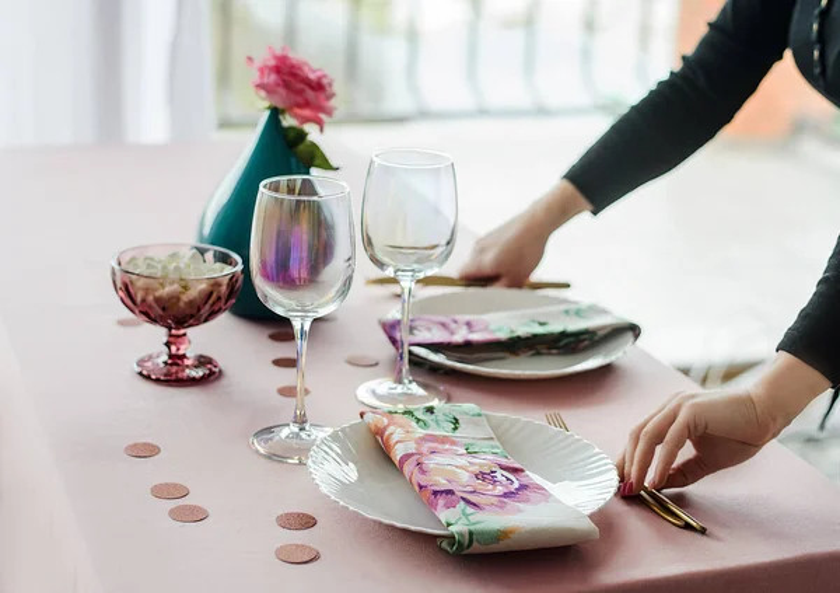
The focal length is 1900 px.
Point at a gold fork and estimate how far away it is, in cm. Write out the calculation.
Pixel: (647, 494)
Edge pixels: (546, 414), (703, 533)
Apparent span = √((703 - 546)² + (533 - 414)²) = 197 px
Actual span ≈ 15.1 cm
Depth = focal length · actual span / apparent span = 1900 · 15.1 / 197 = 145.6 cm
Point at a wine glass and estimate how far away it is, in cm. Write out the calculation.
Pixel: (301, 279)
Edge pixels: (290, 461), (307, 175)
Apparent span = √((307 - 290)² + (461 - 175)²) = 287 px
Actual span ≈ 22.3 cm
Depth = focal length · actual span / apparent span = 1900 · 22.3 / 287 = 147.6 cm
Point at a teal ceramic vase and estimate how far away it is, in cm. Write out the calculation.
Pixel: (241, 203)
Edge pixels: (233, 313), (272, 108)
Apparent span = √((272 - 233)² + (313 - 108)²) = 209 px
Actual span ≈ 19.8 cm
Depth = focal length · actual span / apparent span = 1900 · 19.8 / 209 = 180.0 cm
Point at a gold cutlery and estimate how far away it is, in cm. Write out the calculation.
Pixel: (464, 282)
Edge pixels: (366, 281), (570, 285)
Apparent span = √((570 - 366)² + (285 - 281)²) = 204 px
Actual span ≈ 20.6 cm
Depth = focal length · actual span / apparent span = 1900 · 20.6 / 204 = 191.9 cm
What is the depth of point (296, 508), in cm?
143.4
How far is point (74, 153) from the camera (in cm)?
234.1
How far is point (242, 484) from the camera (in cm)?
146.4
